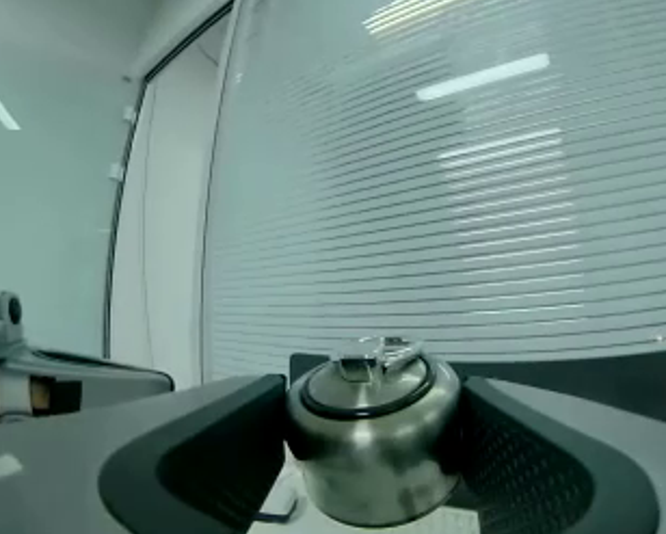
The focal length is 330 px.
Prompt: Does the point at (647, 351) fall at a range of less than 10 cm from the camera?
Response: No.

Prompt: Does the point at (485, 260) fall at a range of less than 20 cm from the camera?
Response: No.

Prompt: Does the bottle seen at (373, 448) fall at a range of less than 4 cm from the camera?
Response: No.

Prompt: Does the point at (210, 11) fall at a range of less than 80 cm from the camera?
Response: No.

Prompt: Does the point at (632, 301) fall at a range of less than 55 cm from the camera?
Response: Yes.

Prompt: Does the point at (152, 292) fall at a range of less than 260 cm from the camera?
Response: Yes.

